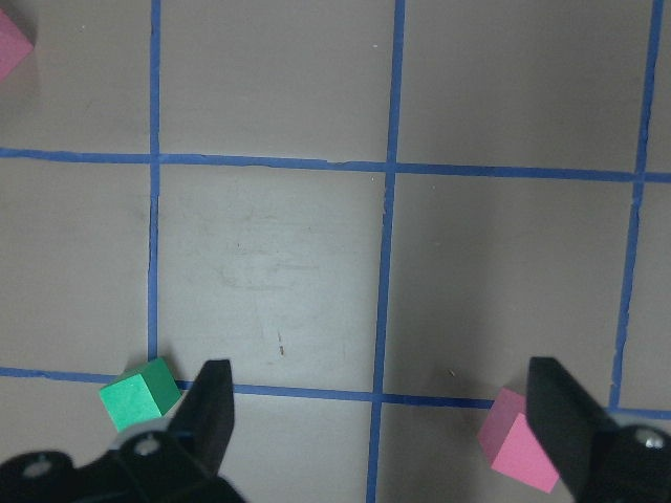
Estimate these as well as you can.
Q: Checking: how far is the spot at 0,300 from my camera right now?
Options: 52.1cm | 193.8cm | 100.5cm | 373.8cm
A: 52.1cm
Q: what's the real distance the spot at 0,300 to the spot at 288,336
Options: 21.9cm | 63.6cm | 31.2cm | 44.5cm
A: 31.2cm
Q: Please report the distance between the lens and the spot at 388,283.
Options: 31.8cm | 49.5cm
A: 49.5cm
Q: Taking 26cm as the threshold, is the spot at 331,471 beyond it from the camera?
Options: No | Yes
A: Yes
